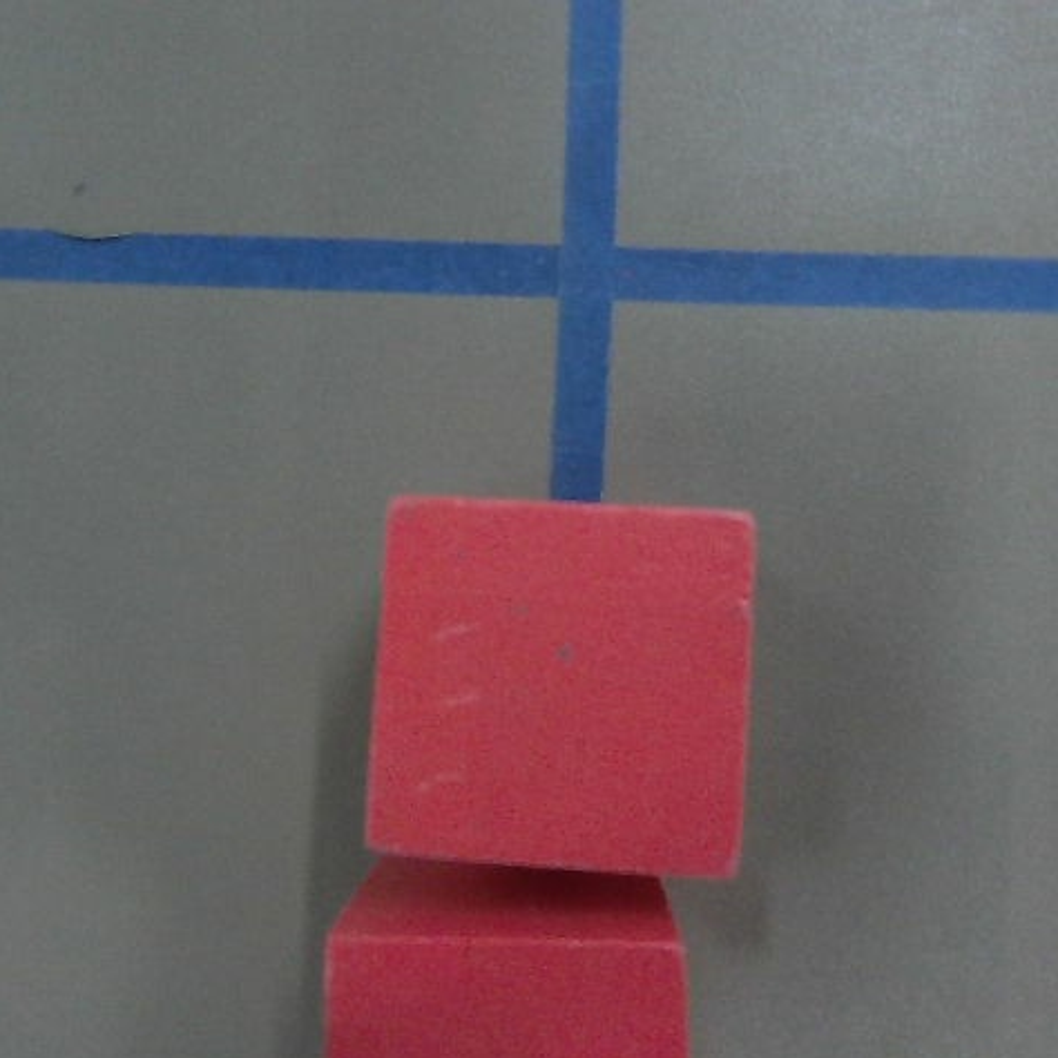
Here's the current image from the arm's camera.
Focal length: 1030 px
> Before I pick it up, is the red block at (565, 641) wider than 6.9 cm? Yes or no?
No.
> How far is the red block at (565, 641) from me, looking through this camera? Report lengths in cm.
Around 14.1 cm.
